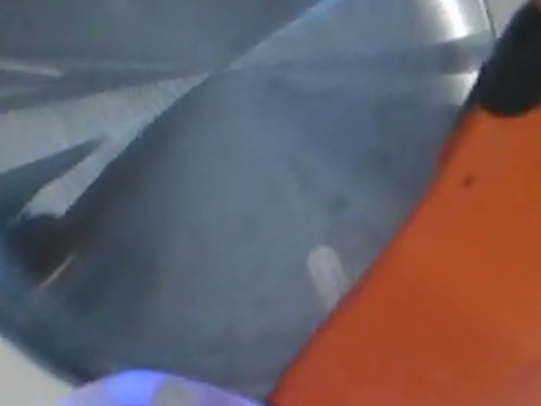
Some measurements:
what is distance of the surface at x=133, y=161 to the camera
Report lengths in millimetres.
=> around 303 millimetres
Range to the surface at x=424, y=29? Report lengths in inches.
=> around 14.9 inches
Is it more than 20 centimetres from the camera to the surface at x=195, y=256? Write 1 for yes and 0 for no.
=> 1
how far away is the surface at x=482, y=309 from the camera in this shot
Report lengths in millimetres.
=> around 138 millimetres
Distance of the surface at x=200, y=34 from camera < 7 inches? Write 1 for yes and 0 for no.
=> 0
